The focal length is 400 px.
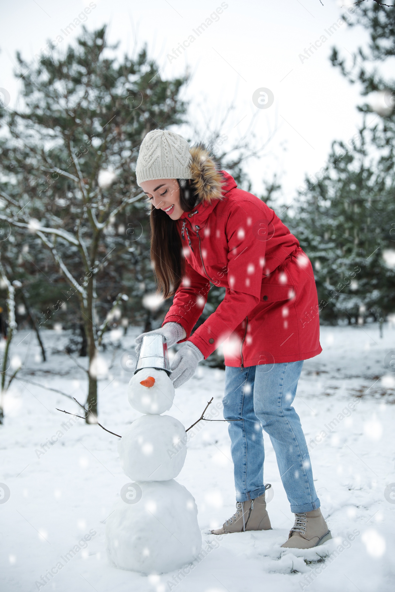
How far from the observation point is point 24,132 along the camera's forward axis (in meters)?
7.34

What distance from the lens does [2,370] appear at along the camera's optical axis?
5.05 m

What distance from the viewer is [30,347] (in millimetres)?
13414

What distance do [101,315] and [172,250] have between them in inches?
420

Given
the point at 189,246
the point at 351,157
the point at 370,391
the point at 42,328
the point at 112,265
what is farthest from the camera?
the point at 42,328

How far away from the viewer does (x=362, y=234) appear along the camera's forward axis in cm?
775

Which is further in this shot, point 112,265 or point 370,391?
point 112,265

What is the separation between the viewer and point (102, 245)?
1016 centimetres

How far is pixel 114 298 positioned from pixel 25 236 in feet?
8.89

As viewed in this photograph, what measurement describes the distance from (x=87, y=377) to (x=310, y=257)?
6035 mm

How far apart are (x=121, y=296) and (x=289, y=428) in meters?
3.72

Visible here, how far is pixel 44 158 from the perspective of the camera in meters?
4.90

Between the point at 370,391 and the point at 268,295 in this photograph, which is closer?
the point at 268,295

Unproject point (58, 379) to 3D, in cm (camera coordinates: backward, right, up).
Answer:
(-938, -322, -195)

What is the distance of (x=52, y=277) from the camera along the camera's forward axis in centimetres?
1069

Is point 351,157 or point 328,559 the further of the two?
point 351,157

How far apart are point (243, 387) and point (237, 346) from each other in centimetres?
24

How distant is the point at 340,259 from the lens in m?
8.16

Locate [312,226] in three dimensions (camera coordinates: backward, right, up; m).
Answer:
(-16.17, 4.61, 2.77)

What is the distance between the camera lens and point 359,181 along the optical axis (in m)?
7.92

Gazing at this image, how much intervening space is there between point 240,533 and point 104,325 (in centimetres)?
329

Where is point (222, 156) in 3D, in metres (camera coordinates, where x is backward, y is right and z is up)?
(-5.71, 0.35, 1.97)

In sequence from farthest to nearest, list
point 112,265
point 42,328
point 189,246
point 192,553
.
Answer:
point 42,328, point 112,265, point 189,246, point 192,553
